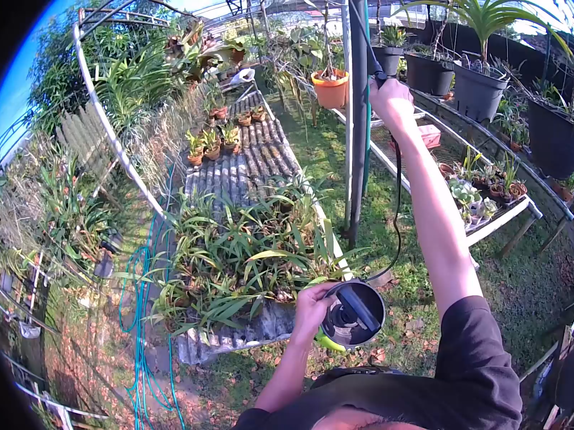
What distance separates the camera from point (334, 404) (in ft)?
0.703

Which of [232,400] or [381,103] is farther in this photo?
[232,400]

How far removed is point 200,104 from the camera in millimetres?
2237

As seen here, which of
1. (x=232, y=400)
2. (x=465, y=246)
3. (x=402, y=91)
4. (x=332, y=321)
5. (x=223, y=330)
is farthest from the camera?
(x=232, y=400)

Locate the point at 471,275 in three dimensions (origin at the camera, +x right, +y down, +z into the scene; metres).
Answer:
(0.259, 0.087, 0.223)

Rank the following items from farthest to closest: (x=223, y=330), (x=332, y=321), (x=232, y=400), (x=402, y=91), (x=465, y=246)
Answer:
(x=232, y=400) > (x=223, y=330) > (x=332, y=321) > (x=402, y=91) > (x=465, y=246)

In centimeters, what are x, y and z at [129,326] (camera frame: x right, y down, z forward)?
(-144.6, 96.2, 140.5)

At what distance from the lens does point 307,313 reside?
396 mm

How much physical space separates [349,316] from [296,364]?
15.8 cm

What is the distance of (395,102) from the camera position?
304 mm

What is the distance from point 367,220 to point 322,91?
1280 mm

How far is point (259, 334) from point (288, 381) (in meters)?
0.566

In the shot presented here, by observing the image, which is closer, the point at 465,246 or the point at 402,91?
the point at 465,246

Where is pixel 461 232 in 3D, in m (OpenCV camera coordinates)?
(0.265, 0.025, 0.259)

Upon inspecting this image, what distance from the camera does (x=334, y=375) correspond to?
424 mm

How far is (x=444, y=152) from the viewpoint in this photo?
7.277 ft

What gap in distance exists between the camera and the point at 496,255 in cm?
121.6

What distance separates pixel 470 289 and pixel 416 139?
0.244 m

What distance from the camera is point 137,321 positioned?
143.4 cm

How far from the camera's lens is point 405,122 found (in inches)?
11.71

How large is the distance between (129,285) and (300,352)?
2167 mm

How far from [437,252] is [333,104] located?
3.079ft

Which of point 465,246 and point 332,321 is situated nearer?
point 465,246
